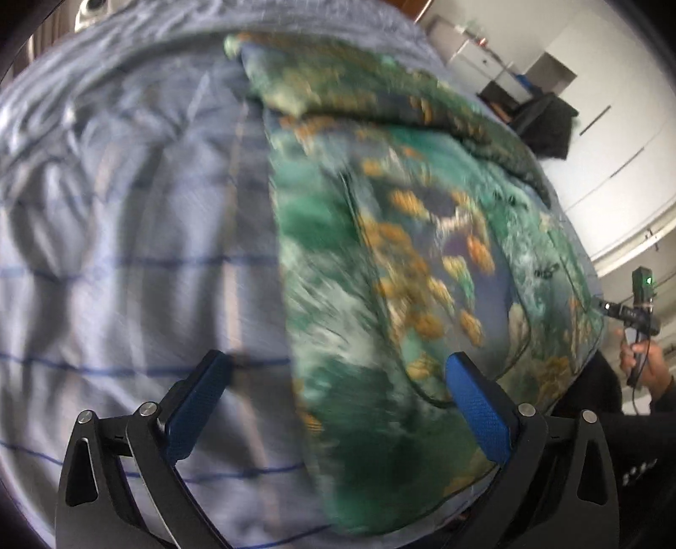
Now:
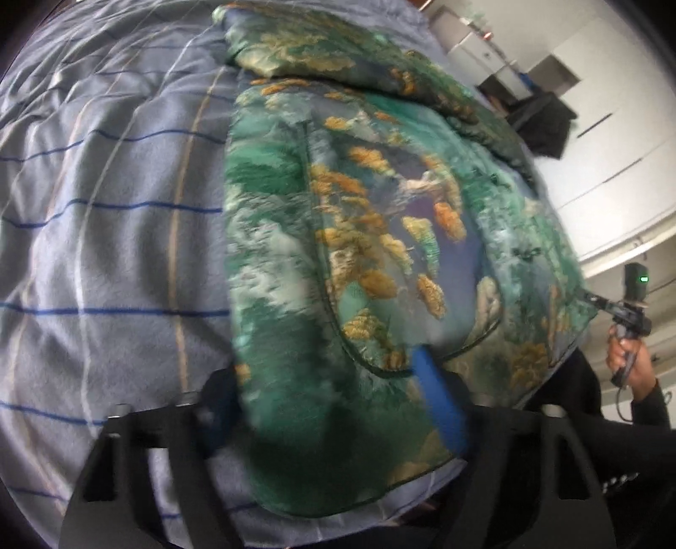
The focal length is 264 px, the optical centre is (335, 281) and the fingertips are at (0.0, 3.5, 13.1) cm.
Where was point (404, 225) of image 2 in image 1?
[444, 266]
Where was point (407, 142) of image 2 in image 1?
[436, 180]
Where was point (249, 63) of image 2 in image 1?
[277, 104]
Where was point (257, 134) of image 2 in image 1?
[303, 185]
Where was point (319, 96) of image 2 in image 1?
[350, 137]
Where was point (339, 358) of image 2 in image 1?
[405, 399]
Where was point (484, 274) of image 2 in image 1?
[513, 301]
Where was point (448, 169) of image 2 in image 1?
[473, 201]
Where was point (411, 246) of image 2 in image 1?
[451, 286]
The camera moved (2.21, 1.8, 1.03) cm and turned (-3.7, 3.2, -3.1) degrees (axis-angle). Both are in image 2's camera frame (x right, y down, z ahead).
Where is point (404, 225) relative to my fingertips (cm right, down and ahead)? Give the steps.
Same point in image 1: (444, 266)
Lens distortion: small
With the camera's turn undone = (444, 266) rotated by (3.7, -3.2, 3.1) degrees = (429, 255)
Disparity in y = 255 − 225 = 30 px
Pixels from centre = 255 − 281 = -26 px
Depth = (focal length × move down − pixels from centre × move ahead) / disparity = (264 × 1.8 − (-26) × 1.03) / 30 = (475.2 − (-26.78)) / 30 = 501.98 / 30 = 16.7 cm
Right of the camera ≈ 4.6 cm
Down from the camera ≈ -3.7 cm
Offset = (right, down, depth) − fingertips = (4.6, -3.7, 16.7) − (0.0, 3.5, 13.1) = (4.6, -7.2, 3.6) cm
Between the fingers? no
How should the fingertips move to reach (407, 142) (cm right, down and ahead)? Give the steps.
Same point in image 1: (436, 180)
Lens distortion: too large to triangulate
Depth ≈ 21.5 cm
Right of the camera ≈ 6.7 cm
Down from the camera ≈ -13.0 cm
Offset = (right, down, depth) − fingertips = (6.7, -13.0, 21.5) − (0.0, 3.5, 13.1) = (6.7, -16.5, 8.4) cm
Between the fingers? no
